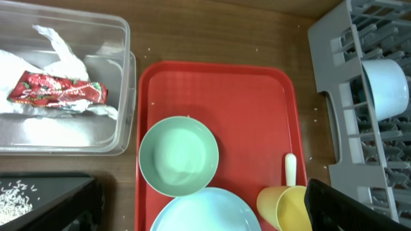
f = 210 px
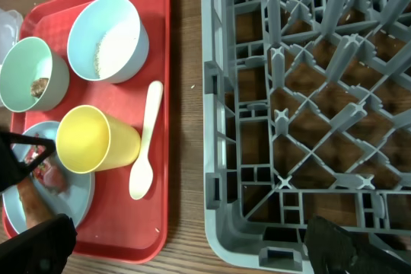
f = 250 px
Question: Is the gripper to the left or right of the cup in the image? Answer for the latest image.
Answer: Right.

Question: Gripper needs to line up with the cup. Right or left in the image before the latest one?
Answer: Right.

